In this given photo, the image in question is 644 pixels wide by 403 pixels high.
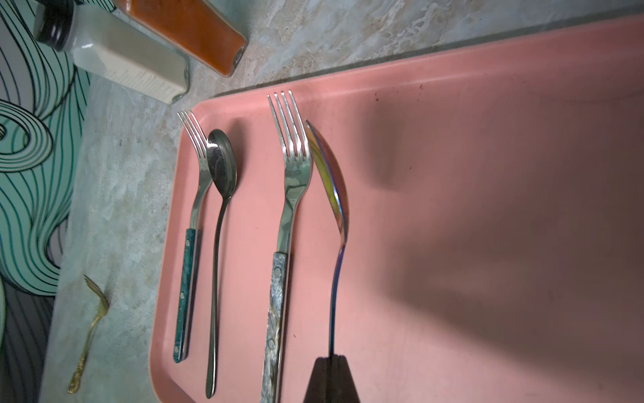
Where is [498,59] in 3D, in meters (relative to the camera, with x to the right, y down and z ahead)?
(0.076, -0.058, 0.100)

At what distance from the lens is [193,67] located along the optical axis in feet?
0.802

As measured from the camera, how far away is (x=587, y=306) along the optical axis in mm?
88

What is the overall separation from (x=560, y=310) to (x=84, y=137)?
579 mm

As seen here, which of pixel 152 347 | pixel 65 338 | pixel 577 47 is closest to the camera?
pixel 577 47

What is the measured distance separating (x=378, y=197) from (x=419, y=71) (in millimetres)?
63

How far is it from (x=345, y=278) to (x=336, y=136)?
8.1 cm

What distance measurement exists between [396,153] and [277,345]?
14.0cm

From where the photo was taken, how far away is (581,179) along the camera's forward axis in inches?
3.48

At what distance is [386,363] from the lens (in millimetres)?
126

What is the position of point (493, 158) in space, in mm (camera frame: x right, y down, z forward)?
(75, -17, 102)

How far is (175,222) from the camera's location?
21.8 cm

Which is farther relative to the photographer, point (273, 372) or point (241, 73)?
point (241, 73)

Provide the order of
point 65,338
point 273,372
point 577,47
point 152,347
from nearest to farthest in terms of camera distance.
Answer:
point 577,47 < point 273,372 < point 152,347 < point 65,338

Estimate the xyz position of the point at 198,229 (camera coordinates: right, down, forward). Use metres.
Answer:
(-0.117, 0.025, 0.204)

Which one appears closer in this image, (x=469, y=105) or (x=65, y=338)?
(x=469, y=105)

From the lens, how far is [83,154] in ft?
1.180

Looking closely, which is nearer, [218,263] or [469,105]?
[469,105]

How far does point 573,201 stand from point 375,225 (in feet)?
0.267

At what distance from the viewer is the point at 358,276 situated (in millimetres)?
131

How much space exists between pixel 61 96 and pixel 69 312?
34.2 cm

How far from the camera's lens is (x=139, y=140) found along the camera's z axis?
0.274m

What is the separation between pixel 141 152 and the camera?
0.270 meters
